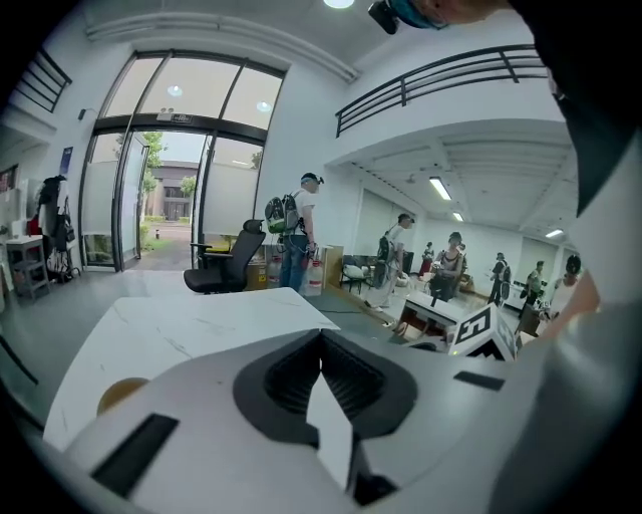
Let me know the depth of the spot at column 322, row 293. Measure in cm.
251

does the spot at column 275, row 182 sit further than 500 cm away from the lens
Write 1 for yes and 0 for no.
0

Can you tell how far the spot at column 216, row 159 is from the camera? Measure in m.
2.05

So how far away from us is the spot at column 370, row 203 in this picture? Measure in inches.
145

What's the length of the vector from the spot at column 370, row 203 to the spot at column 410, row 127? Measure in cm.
241

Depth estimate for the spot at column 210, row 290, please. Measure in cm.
114

